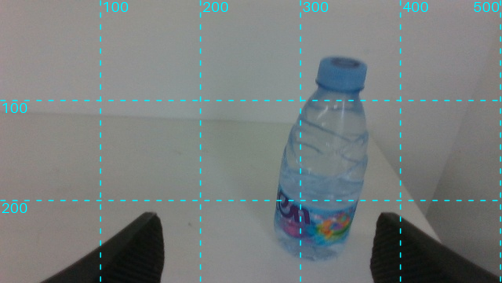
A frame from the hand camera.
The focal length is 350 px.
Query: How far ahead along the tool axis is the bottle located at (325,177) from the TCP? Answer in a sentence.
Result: The gripper's remaining advance to be level with the bottle located at (325,177) is 5.1 inches.
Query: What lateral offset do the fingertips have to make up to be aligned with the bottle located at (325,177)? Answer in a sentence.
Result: The side offset from the fingertips to the bottle located at (325,177) works out to 1.8 inches to the right.
